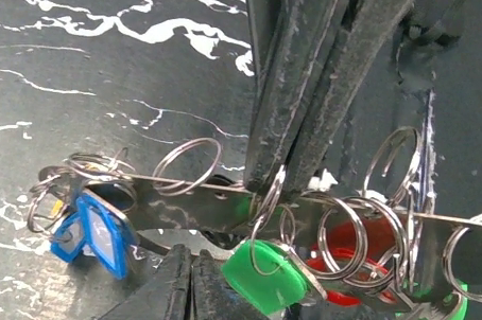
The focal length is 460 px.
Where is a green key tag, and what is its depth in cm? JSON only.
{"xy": [273, 291], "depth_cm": 12.0}
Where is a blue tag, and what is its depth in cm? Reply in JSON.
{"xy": [66, 252], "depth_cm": 21.5}
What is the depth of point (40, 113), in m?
0.251
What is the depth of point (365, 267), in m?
0.116
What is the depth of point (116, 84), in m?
0.264
